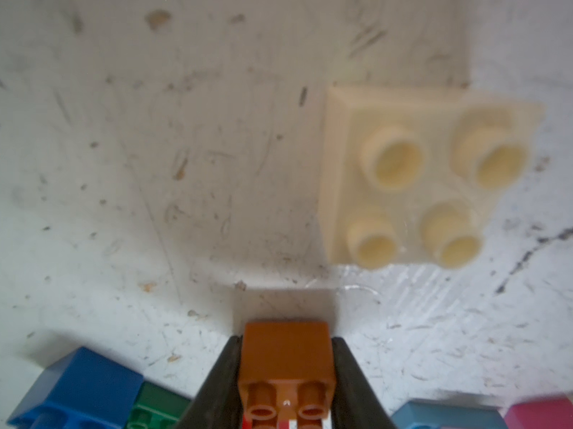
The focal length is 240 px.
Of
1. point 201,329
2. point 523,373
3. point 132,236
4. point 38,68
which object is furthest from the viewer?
point 523,373

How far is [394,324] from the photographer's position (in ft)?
0.316

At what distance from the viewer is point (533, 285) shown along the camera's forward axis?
0.282 feet

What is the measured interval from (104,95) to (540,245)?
12.8 cm

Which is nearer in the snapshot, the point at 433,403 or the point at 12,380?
the point at 12,380

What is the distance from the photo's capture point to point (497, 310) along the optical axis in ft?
0.305

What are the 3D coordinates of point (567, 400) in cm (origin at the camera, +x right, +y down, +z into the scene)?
(16.1, 10.0, 13.6)

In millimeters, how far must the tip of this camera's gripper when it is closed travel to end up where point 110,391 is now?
76

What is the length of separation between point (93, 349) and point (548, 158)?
16.8 centimetres

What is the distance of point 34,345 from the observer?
0.099 meters

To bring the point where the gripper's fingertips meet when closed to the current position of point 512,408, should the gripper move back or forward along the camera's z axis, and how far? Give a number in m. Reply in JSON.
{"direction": "forward", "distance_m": 0.046}

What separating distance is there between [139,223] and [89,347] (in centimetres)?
7.1

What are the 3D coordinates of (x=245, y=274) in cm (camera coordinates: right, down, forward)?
(-1.4, 1.9, 8.1)

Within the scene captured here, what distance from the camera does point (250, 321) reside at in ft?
0.308

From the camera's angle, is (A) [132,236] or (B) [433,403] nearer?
(A) [132,236]

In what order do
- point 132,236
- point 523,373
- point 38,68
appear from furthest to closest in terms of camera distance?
point 523,373 > point 132,236 > point 38,68

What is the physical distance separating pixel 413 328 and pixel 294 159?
84 mm

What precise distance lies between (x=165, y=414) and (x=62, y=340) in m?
0.056

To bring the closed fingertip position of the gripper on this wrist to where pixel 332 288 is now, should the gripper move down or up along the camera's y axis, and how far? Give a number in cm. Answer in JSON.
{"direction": "up", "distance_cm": 2.6}

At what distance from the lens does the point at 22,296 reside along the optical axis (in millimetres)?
84

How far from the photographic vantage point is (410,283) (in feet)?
0.277

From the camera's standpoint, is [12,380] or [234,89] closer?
[234,89]

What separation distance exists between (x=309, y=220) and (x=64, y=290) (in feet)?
0.288

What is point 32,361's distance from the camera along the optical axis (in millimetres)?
105

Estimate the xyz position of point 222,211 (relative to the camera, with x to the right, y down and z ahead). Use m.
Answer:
(-0.018, -0.001, 0.067)

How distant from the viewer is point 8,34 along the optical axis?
1.81 inches

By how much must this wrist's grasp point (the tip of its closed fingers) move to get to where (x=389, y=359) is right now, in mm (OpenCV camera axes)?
(48, 12, 15)
